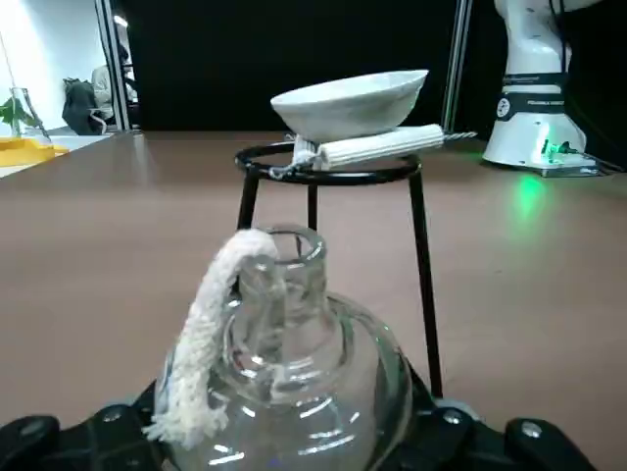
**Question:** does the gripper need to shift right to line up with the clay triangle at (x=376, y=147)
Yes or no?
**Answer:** Yes

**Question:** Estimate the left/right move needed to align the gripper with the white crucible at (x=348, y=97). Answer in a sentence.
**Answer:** The side offset from the fingertips to the white crucible at (x=348, y=97) works out to 2.0 centimetres right.

